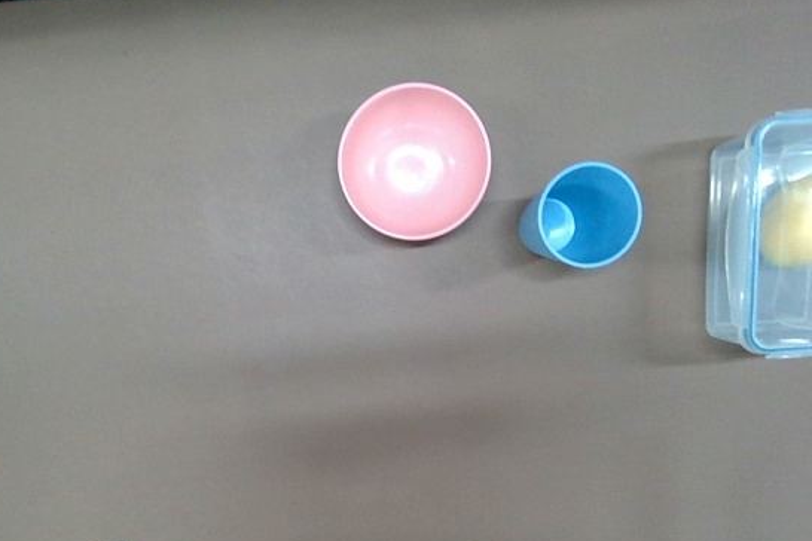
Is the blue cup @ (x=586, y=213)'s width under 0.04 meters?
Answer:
No
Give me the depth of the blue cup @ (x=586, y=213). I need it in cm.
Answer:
Somewhere near 53.3 centimeters.
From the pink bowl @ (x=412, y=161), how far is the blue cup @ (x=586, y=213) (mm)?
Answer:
Somewhere around 169 millimeters.
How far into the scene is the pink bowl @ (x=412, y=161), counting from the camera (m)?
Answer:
The depth is 0.548 meters.
